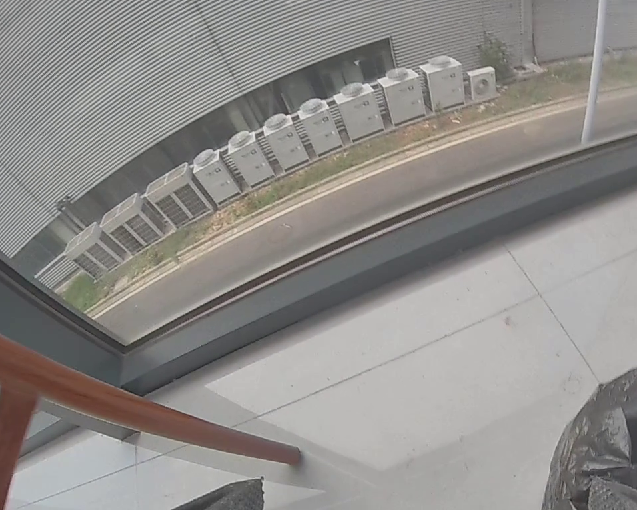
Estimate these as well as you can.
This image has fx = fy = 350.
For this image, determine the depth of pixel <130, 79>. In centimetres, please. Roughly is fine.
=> 40 centimetres.
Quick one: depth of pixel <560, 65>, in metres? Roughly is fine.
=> 0.44 metres.
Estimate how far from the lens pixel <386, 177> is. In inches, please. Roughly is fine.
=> 22 inches.
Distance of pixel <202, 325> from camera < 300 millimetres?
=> No.
